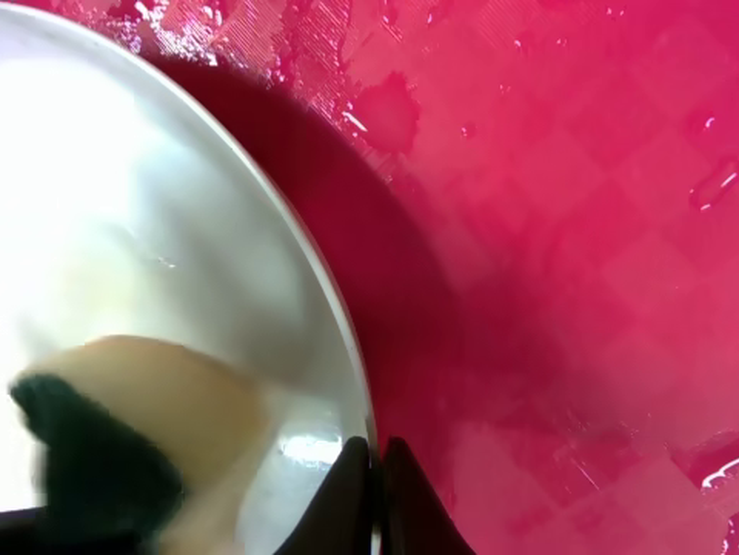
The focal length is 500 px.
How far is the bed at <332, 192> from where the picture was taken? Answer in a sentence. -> I can't answer that: there isn't a bed in the photo.
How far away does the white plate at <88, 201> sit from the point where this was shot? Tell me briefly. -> Close to 121 millimeters.
